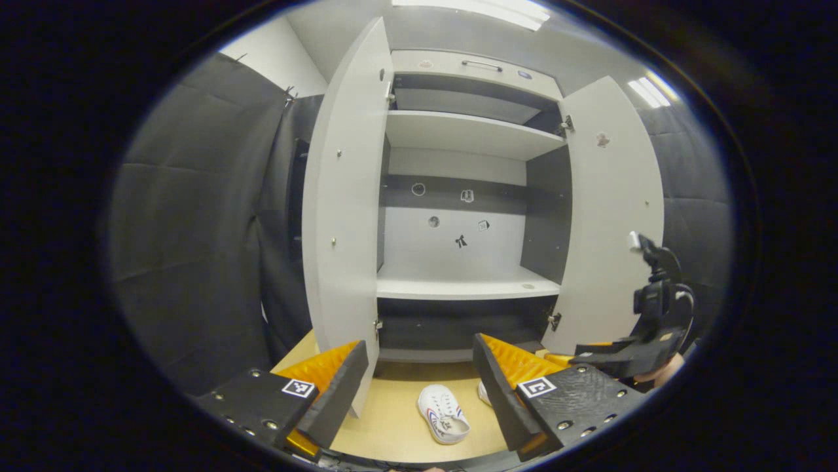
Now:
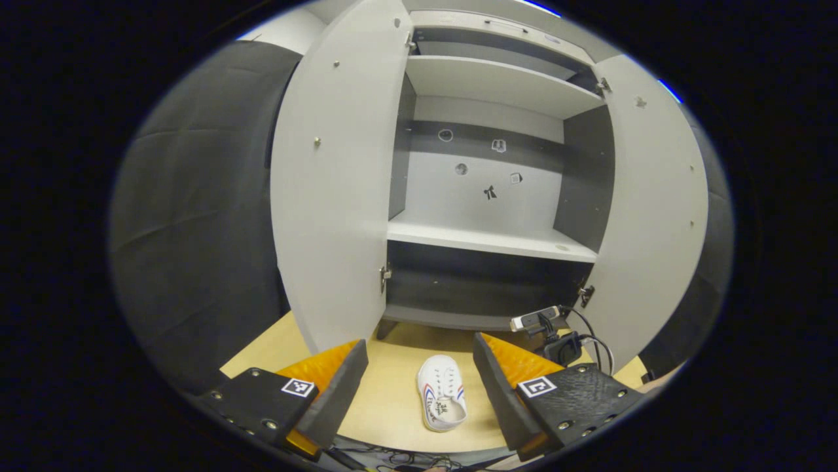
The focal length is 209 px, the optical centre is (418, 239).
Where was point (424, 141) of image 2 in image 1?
[398, 197]
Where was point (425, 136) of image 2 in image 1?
[400, 191]
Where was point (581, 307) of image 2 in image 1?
[552, 330]
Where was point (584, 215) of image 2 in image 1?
[547, 252]
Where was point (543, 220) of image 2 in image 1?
[510, 262]
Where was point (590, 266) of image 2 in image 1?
[555, 298]
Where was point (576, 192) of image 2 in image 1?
[538, 231]
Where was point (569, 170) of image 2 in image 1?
[532, 211]
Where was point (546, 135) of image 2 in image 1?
[510, 179]
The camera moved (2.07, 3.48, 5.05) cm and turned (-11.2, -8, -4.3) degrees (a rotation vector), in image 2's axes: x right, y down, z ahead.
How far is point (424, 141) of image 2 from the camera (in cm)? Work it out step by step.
In image 1: (398, 197)
Lens distortion: too large to triangulate
Depth by eye ~ 43.8 cm
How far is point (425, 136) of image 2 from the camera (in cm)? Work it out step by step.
In image 1: (400, 191)
Lens distortion: too large to triangulate
Depth by eye ~ 43.4 cm
